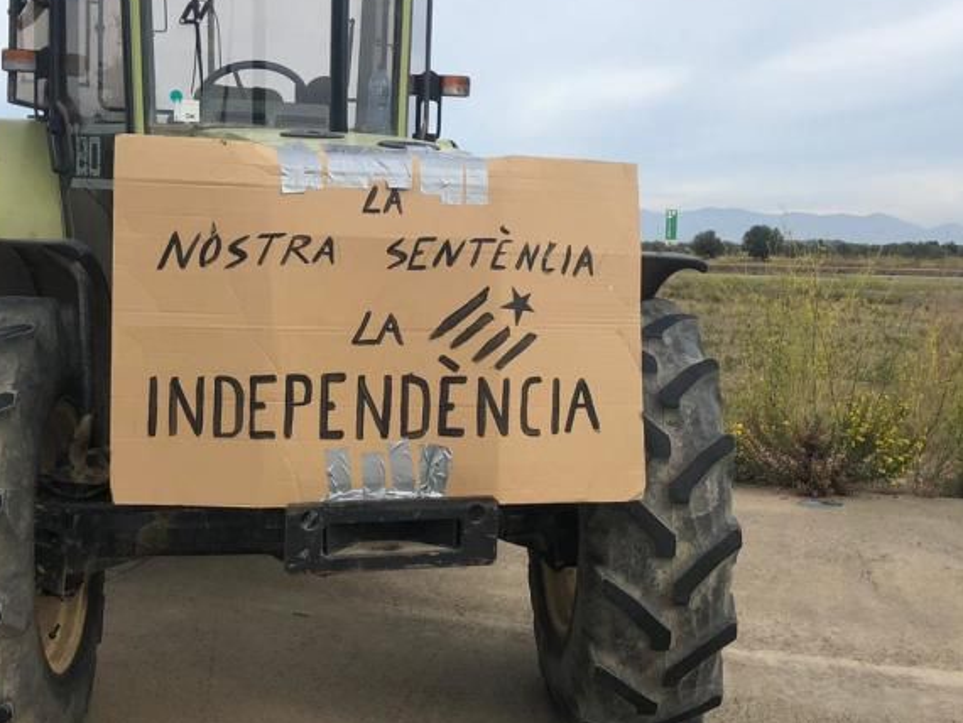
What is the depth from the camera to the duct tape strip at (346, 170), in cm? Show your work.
Opposite edges: (326, 163), (371, 163)
Actual span across the line of sight ≈ 11.1 cm
Span in pixels = 371 − 326 = 45 px
Focal length ≈ 1160 px
Distance from the camera = focal length × actual span / span in pixels = 1160 × 11.1 / 45 = 286.1 cm
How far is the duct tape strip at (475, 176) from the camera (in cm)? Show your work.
Opposite edges: (476, 156), (477, 204)
Actual span across the line of sight ≈ 12.3 cm
Span in pixels = √((477 − 476)² + (204 − 156)²) = 48 px
Distance from the camera = focal length × actual span / span in pixels = 1160 × 12.3 / 48 = 297.2 cm
